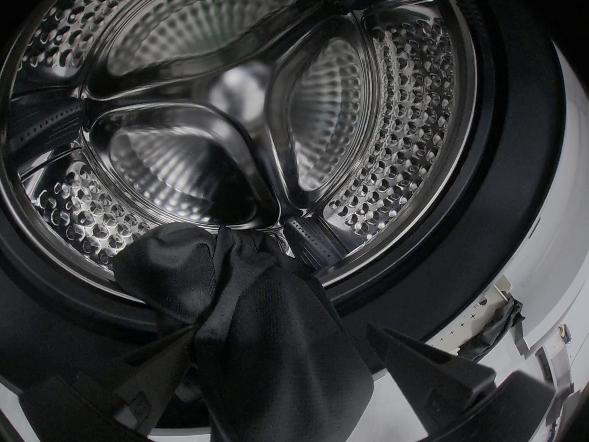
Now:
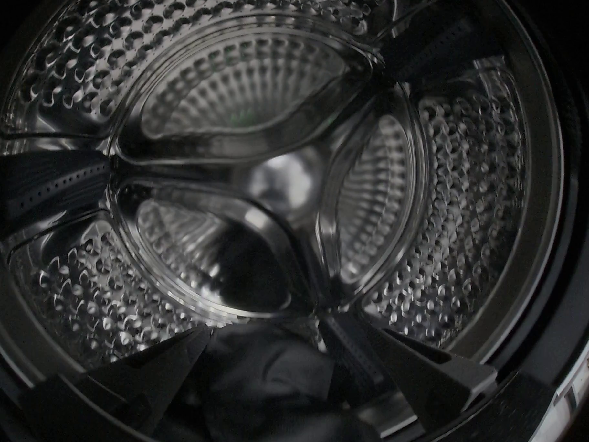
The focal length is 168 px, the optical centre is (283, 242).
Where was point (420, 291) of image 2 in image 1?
[372, 193]
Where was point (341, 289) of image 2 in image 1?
[305, 199]
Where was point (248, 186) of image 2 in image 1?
[207, 99]
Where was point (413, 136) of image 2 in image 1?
[366, 57]
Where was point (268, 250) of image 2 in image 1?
[230, 158]
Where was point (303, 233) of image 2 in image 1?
[259, 139]
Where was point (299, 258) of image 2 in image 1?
[259, 164]
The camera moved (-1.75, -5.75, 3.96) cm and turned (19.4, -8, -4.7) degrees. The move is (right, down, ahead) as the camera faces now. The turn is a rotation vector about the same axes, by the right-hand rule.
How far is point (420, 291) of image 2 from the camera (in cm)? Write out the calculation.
Match in image 1: (372, 193)
Lens distortion: too large to triangulate
Estimated depth ≈ 20.9 cm
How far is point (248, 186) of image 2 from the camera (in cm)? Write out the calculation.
Match in image 1: (207, 99)
Lens distortion: too large to triangulate
Estimated depth ≈ 18.0 cm
